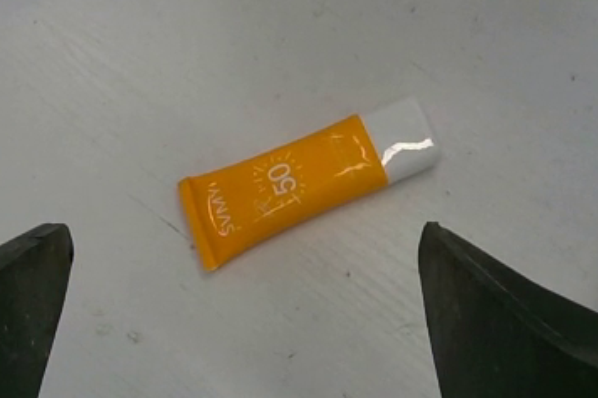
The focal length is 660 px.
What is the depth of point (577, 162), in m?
0.295
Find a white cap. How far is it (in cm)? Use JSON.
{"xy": [398, 130], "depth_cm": 29.0}
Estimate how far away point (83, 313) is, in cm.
30.3
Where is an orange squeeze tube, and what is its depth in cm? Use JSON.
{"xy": [239, 205], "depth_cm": 29.4}
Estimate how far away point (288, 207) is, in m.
0.289
